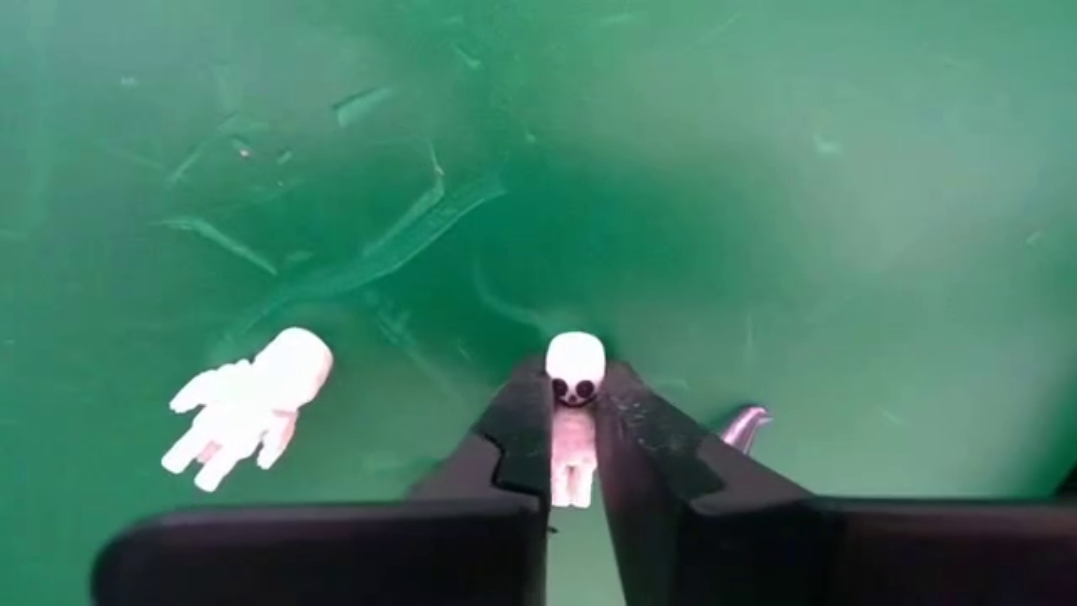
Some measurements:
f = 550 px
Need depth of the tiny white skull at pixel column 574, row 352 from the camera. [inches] 4.0
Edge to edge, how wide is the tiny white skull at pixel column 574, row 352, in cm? 1.1
